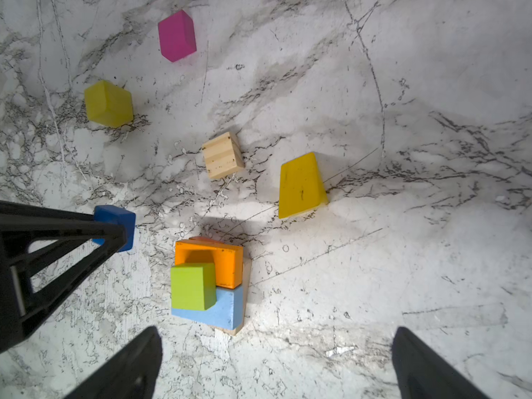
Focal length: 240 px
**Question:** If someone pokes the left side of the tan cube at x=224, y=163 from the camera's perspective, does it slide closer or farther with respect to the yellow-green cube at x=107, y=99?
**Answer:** Farther

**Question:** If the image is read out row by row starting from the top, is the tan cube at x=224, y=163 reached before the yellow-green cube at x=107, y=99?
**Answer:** No

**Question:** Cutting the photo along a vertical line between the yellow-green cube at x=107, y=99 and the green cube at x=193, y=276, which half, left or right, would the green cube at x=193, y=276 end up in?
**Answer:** Right

